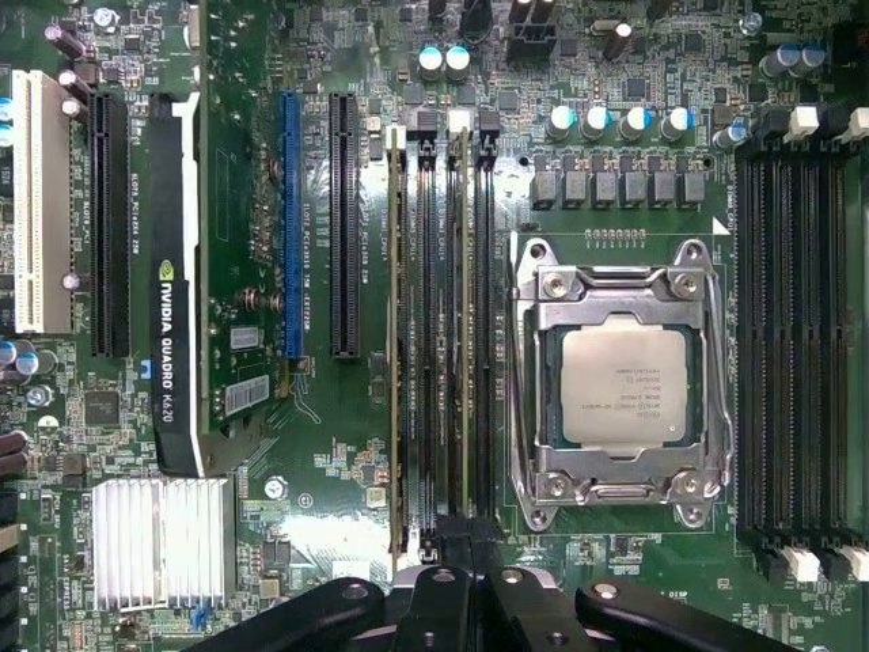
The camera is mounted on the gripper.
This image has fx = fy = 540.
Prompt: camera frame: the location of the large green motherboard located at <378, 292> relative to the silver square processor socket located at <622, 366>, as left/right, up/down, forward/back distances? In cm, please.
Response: left by 8.4cm, up by 2.5cm, forward by 0.6cm

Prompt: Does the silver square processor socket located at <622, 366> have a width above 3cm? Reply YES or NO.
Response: YES

